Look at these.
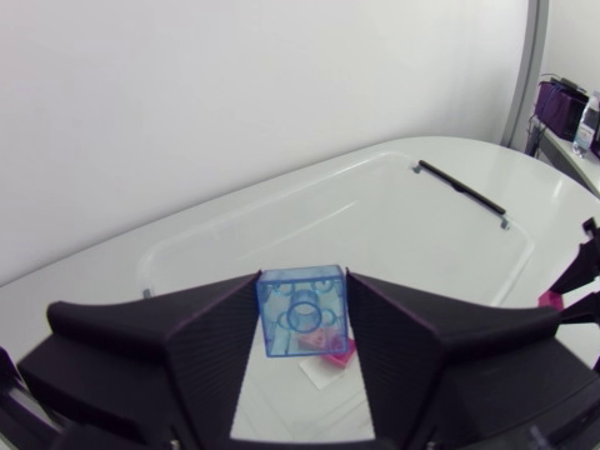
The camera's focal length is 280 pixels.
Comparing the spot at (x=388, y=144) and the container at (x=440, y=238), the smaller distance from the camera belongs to the container at (x=440, y=238).
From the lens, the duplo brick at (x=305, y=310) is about 10.0 centimetres away.
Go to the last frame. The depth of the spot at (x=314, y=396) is 26.9 centimetres.
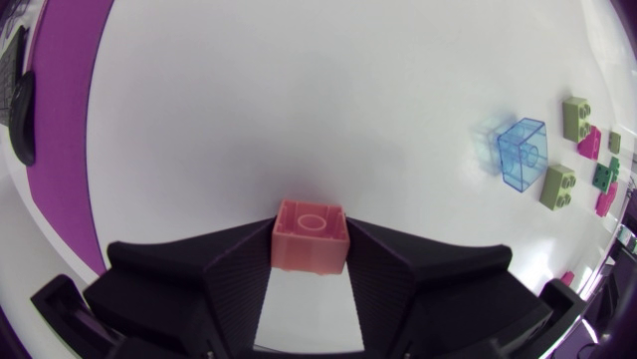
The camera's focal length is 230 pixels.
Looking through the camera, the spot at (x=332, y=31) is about 9.1 centimetres away.
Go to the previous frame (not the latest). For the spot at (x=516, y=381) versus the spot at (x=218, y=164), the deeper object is the spot at (x=218, y=164).
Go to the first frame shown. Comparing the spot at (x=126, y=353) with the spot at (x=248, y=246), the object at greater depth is the spot at (x=248, y=246).
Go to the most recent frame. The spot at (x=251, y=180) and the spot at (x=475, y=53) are 14.2 centimetres apart.
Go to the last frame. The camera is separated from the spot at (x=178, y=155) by 11.2 centimetres.
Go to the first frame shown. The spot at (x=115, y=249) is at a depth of 43.4 centimetres.
